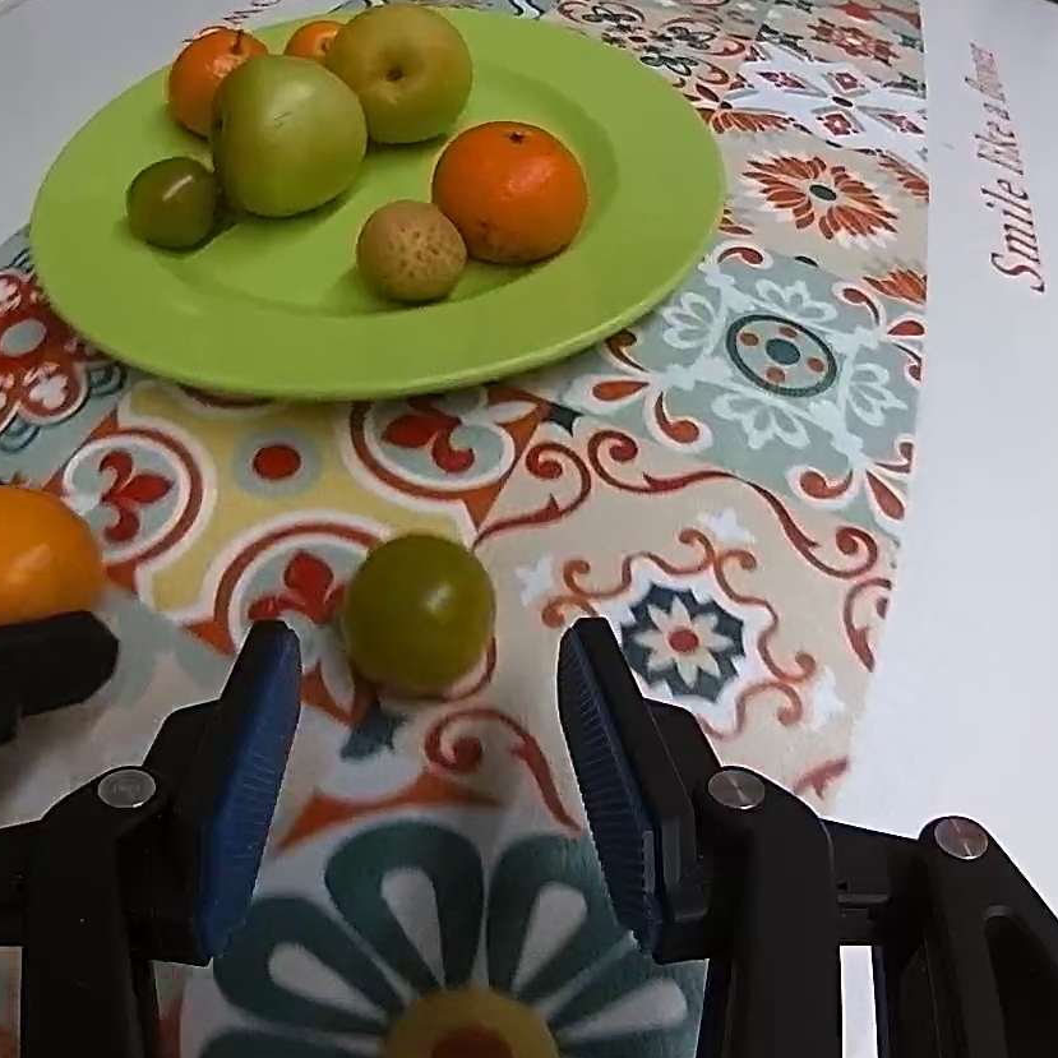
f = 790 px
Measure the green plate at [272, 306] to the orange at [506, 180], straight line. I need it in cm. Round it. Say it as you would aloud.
seven centimetres

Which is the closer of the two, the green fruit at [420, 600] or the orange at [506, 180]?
the green fruit

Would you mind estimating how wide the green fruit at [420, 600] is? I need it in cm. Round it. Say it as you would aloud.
three centimetres

